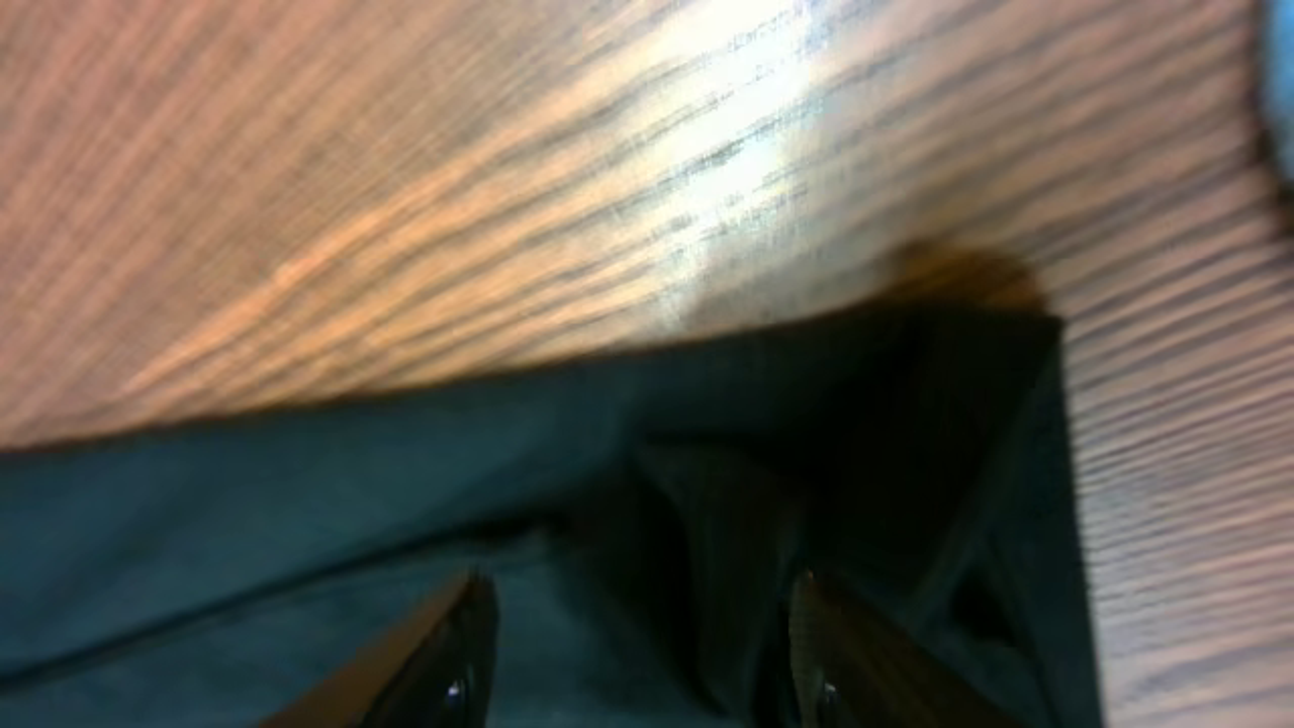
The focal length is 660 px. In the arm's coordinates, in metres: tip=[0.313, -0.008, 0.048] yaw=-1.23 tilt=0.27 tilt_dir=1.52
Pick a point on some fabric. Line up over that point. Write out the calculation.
Fabric: at (838, 445)
Going straight down, the gripper lands at: (704, 443)
Offset right in the image: about 0.028 m
Offset up in the image: about 0.003 m
Image right, in the arm's axes = (cos(yaw), sin(yaw)) = (cos(-1.23), sin(-1.23)) = (0.334, -0.942)
Image up, in the arm's axes = (-sin(yaw), cos(yaw)) = (0.942, 0.334)
Move = offset right * image right + offset up * image up = 0.028 * (0.334, -0.942) + 0.003 * (0.942, 0.334) = (0.012, -0.025) m
New position = tip + move = (0.313, -0.008) + (0.012, -0.025) = (0.325, -0.033) m
Distance to move = sqrt(0.012^2 + (-0.025)^2) = 0.028 m
Lined up to begin with (within 0.02 m)? 0.028 >= 0.02, so no
